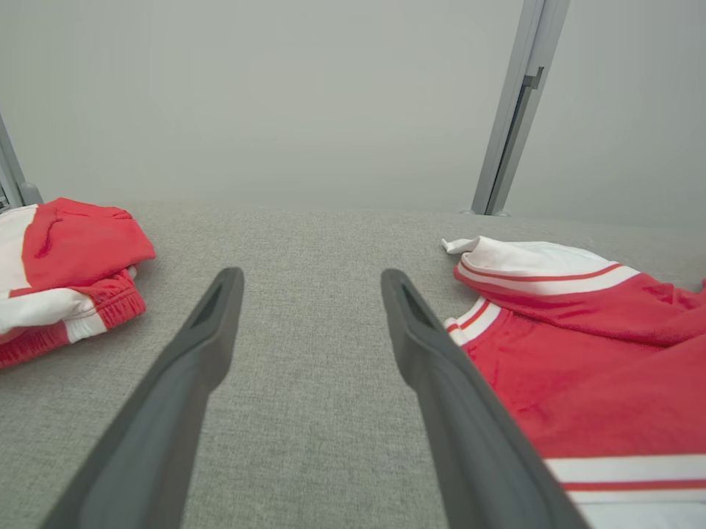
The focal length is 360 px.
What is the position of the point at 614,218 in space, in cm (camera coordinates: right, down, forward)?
(50.6, -8.9, 72.8)

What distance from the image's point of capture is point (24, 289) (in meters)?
0.184

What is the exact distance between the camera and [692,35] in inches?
21.82

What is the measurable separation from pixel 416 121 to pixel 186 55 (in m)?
0.415

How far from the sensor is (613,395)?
7.32 inches

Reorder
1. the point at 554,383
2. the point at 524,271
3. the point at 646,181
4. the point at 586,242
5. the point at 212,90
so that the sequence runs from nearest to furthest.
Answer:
the point at 554,383 < the point at 524,271 < the point at 586,242 < the point at 212,90 < the point at 646,181

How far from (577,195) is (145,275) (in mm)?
746

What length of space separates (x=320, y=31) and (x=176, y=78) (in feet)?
0.879

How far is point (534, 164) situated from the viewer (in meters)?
0.679

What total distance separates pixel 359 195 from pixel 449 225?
346mm

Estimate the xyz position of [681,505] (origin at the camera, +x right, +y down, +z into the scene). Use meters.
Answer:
(0.140, 0.103, 0.157)

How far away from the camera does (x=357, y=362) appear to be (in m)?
0.220

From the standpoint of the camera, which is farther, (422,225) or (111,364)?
(422,225)

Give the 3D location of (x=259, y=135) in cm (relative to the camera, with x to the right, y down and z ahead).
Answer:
(-17.6, -24.0, 65.4)

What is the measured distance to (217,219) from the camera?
0.377 m

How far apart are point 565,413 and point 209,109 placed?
679mm

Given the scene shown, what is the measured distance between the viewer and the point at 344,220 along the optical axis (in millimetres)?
386

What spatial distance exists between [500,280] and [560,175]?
0.546m

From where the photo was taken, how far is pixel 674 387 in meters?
0.187

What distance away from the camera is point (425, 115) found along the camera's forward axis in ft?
2.066

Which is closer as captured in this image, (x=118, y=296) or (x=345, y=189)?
(x=118, y=296)

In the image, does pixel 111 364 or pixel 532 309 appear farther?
pixel 532 309

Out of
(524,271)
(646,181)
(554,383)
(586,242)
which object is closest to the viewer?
(554,383)
